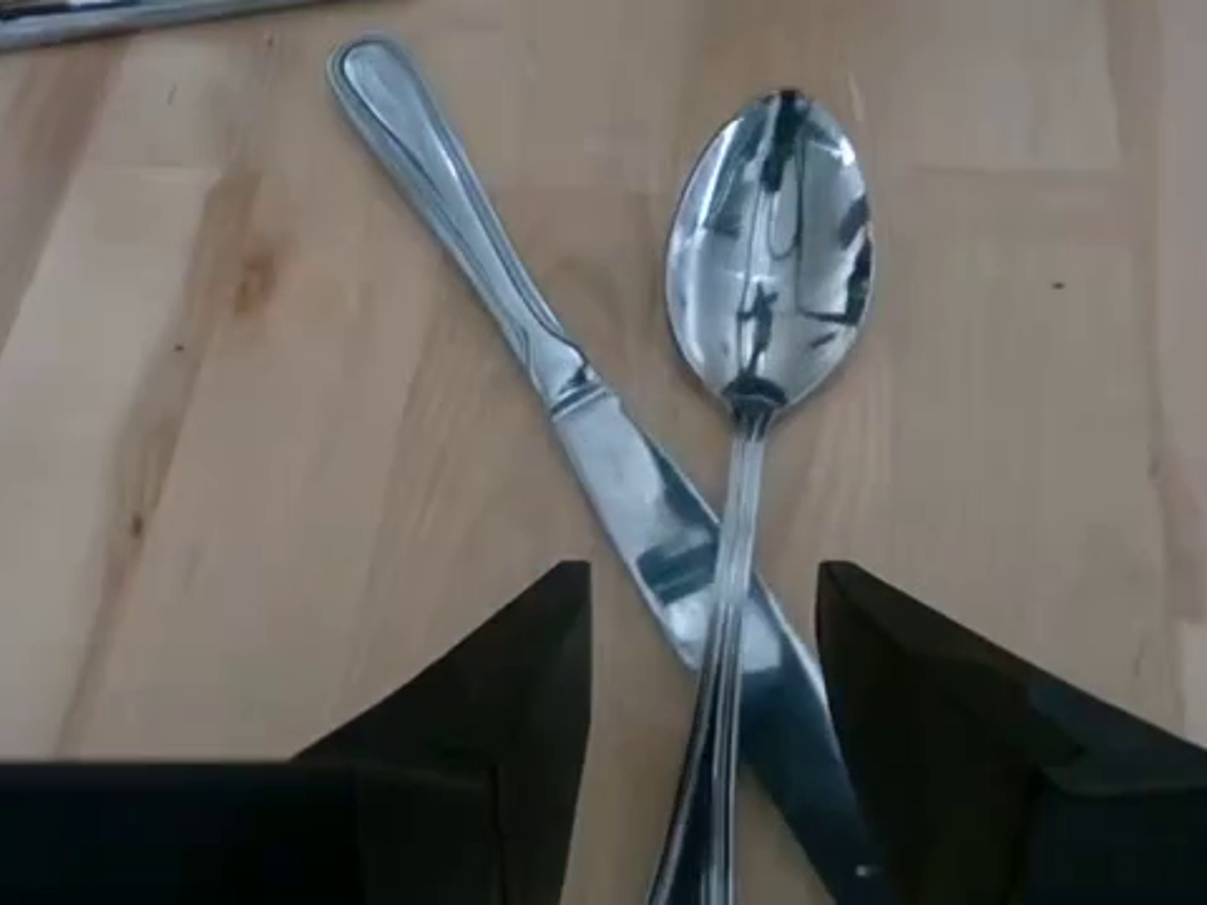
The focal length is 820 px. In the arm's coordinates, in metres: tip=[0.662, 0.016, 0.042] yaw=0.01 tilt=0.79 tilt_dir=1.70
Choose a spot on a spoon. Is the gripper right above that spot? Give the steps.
Spoon: at (770, 242)
Where the gripper would land: (707, 640)
Offset right in the image ≈ 0.015 m
Offset up in the image ≈ 0.073 m
Image right, in the arm's axes = (cos(yaw), sin(yaw)) = (cos(0.01), sin(0.01)) = (1.000, 0.010)
Image up, in the arm's axes = (-sin(yaw), cos(yaw)) = (-0.010, 1.000)
Move = offset right · image right + offset up · image up = 0.015 · (1.000, 0.010) + 0.073 · (-0.010, 1.000) = (0.014, 0.073) m
Goal = tip + move = (0.662, 0.016) + (0.014, 0.073) = (0.676, 0.089) m
Length of the move = √(0.014² + 0.073²) = 0.074 m
Lined up (within 0.02 m)? 0.074 ≥ 0.02, so no
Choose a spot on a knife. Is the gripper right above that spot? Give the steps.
Knife: at (660, 524)
Where the gripper would land: (707, 640)
Offset right in the image ≈ -0.008 m
Offset up in the image ≈ 0.021 m
Image right, in the arm's axes = (cos(yaw), sin(yaw)) = (cos(0.01), sin(0.01)) = (1.000, 0.010)
Image up, in the arm's axes = (-sin(yaw), cos(yaw)) = (-0.010, 1.000)
Move = offset right · image right + offset up · image up = -0.008 · (1.000, 0.010) + 0.021 · (-0.010, 1.000) = (-0.008, 0.021) m
Goal = tip + move = (0.662, 0.016) + (-0.008, 0.021) = (0.654, 0.037) m
Length of the move = √((-0.008)² + 0.021²) = 0.022 m
Lined up (within 0.02 m)? 0.022 ≥ 0.02, so no
